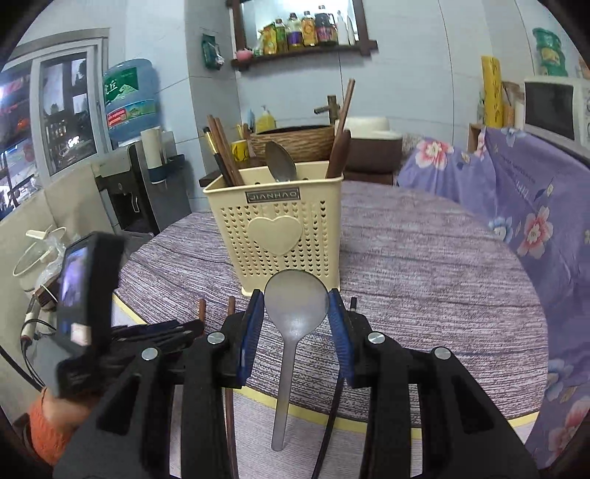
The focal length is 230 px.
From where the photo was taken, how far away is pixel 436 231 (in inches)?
14.47

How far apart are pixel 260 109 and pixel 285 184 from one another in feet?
3.768

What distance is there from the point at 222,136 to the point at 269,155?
0.070m

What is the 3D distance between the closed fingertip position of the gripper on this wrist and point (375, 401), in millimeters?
84

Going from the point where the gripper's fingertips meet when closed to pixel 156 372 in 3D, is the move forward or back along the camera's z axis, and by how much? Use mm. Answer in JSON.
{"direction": "back", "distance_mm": 75}

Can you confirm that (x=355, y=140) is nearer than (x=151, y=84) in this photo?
Yes

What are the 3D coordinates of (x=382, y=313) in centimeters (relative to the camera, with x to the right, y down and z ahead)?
(10.3, 8.9, 24.5)

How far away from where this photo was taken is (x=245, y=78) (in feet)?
3.378

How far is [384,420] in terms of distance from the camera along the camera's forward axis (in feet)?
0.133

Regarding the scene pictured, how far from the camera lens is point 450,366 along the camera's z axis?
54 millimetres

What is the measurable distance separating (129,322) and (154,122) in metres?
0.967

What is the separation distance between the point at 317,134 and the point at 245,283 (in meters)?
0.658

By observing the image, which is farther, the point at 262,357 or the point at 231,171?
the point at 231,171

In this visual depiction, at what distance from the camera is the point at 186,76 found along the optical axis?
2.367 ft

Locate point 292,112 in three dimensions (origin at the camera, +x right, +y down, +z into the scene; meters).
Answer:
(-0.019, -0.670, 1.087)

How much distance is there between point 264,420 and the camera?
0.505 feet

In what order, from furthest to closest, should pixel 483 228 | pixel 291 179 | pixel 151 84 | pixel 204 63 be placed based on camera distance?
pixel 204 63, pixel 151 84, pixel 483 228, pixel 291 179

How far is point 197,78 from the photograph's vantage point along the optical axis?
0.770 metres

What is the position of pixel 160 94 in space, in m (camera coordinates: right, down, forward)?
(-0.652, -0.691, 0.788)

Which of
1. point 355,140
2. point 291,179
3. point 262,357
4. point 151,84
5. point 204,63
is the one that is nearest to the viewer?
point 262,357

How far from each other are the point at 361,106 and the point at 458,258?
0.969m

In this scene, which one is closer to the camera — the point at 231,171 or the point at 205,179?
the point at 231,171

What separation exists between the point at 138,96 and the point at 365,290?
43.16 inches

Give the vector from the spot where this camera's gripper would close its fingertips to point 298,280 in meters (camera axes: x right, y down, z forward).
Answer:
(0.000, -0.010, 0.008)

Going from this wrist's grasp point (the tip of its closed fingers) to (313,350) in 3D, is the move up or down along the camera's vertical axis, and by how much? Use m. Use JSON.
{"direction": "down", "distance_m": 0.082}

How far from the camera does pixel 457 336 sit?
0.191 metres

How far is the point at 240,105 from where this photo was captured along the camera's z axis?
3.700 ft
